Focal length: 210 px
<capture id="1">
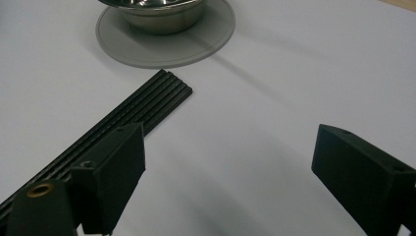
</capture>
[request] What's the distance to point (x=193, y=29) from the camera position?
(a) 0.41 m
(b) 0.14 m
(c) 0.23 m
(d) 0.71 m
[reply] c
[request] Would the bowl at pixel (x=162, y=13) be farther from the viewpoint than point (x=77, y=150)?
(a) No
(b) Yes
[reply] b
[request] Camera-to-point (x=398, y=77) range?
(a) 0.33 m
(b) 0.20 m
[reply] b
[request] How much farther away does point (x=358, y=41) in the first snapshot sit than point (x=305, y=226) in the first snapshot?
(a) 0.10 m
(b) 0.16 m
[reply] a
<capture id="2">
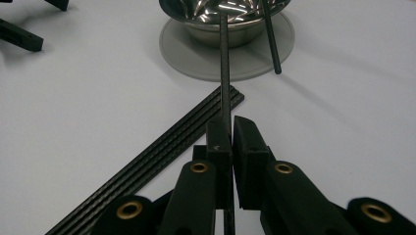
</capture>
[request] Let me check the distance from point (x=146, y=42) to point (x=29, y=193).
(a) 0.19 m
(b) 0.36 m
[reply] a
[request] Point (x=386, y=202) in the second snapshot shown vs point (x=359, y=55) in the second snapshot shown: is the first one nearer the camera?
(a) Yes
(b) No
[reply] a
